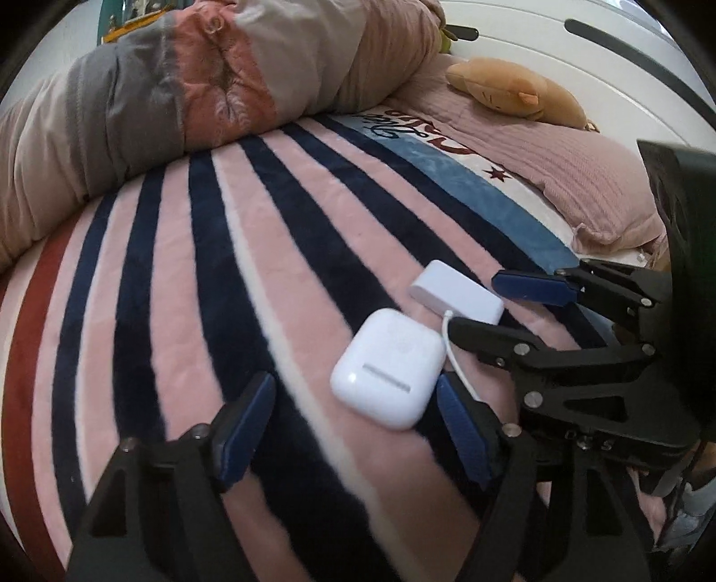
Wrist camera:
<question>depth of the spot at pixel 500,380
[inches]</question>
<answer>Roughly 5.0 in.</answer>
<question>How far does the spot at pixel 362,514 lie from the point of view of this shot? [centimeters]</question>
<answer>Roughly 8.6 cm.</answer>
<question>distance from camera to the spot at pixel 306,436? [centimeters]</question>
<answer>Roughly 10.5 cm.</answer>
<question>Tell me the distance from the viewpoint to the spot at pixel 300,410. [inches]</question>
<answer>Roughly 4.4 in.</answer>
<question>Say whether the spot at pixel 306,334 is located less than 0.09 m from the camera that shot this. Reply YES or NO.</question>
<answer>NO.</answer>
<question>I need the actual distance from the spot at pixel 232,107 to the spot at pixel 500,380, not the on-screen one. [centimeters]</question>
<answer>Roughly 40.2 cm.</answer>
